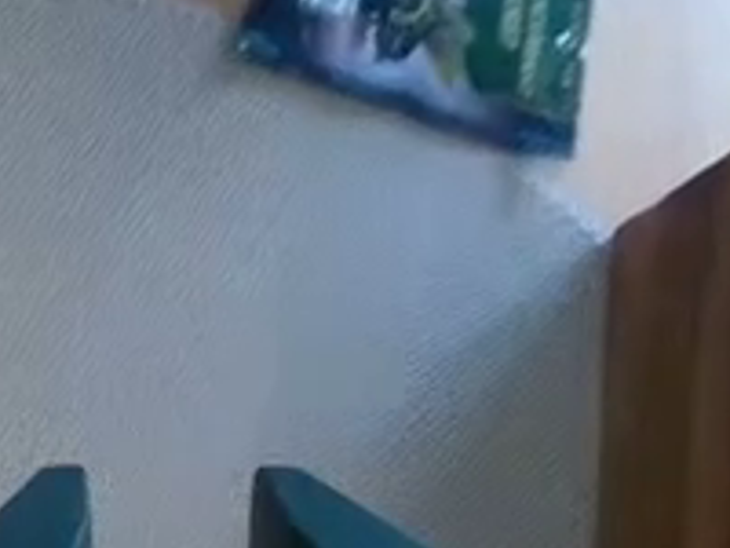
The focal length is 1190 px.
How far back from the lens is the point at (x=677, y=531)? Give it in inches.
I'd say 8.7 inches.
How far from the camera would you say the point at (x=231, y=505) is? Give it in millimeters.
Approximately 212 millimeters.
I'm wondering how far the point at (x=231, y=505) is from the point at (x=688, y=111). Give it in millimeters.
Around 144 millimeters, point to point.
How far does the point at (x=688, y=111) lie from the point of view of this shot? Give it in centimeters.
I'd estimate 29.0 centimeters.
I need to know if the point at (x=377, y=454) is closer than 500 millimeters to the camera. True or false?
True.
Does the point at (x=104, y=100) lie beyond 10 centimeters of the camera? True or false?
True.
